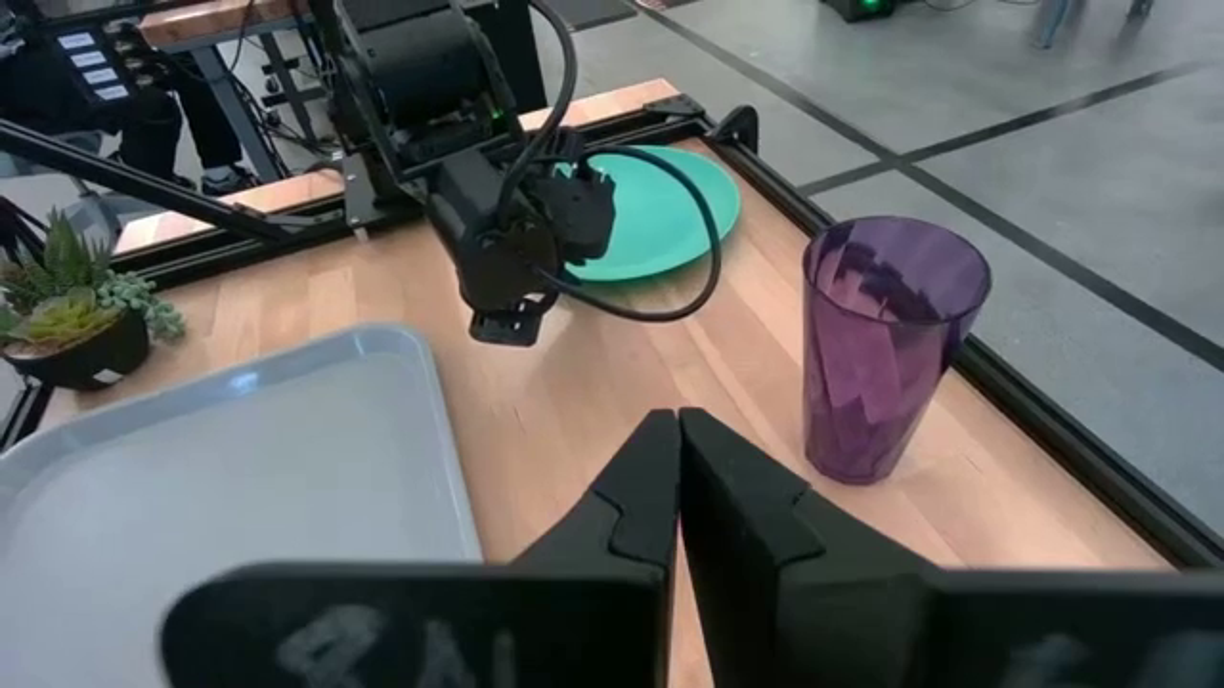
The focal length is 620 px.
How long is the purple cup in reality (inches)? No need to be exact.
6 inches
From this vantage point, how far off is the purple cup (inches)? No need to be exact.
14 inches
